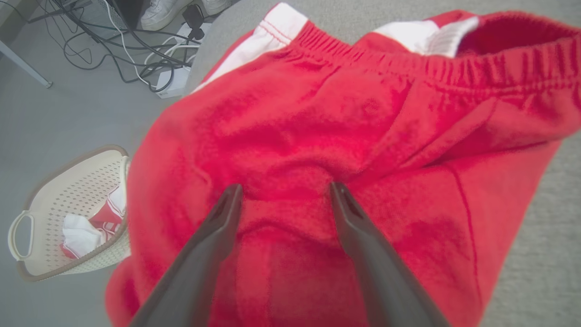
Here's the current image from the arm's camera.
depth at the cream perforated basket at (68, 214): 52.8 centimetres
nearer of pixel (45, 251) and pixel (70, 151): pixel (45, 251)
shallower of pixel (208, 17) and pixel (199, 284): pixel (199, 284)
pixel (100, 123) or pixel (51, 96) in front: pixel (100, 123)
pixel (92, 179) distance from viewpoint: 52.5 centimetres
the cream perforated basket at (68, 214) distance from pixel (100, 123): 34.1 centimetres
